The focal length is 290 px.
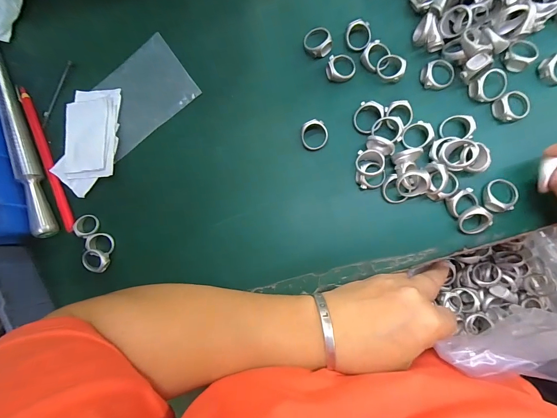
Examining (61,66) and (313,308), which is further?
(61,66)

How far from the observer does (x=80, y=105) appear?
0.290 metres

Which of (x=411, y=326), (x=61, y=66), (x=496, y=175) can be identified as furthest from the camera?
(x=61, y=66)

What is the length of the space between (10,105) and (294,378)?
37.6 centimetres

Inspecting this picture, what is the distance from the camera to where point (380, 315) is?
203 millimetres

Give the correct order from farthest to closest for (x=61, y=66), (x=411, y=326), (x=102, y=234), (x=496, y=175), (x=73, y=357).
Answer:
(x=61, y=66)
(x=102, y=234)
(x=496, y=175)
(x=411, y=326)
(x=73, y=357)

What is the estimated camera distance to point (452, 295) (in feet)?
0.967

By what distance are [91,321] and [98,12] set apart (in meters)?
0.317

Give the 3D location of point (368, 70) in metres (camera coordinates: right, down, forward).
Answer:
(0.079, -0.123, 0.268)

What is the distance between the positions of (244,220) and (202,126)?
10.0cm

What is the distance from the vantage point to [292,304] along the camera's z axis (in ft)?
0.716

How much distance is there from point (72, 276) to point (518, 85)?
0.450m

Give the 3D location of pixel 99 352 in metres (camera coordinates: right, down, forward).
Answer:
(-0.112, 0.090, 0.174)

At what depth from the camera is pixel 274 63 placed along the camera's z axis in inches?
11.11

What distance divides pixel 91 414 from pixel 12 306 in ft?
0.594

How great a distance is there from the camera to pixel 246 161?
0.280 m

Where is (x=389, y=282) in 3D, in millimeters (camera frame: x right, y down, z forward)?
(86, 58, 229)

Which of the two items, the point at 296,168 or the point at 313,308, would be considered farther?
the point at 296,168

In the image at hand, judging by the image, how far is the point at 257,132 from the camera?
277 millimetres

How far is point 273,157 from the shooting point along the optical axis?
0.908 ft

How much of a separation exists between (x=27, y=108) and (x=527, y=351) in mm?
502

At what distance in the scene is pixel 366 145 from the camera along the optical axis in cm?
25.6
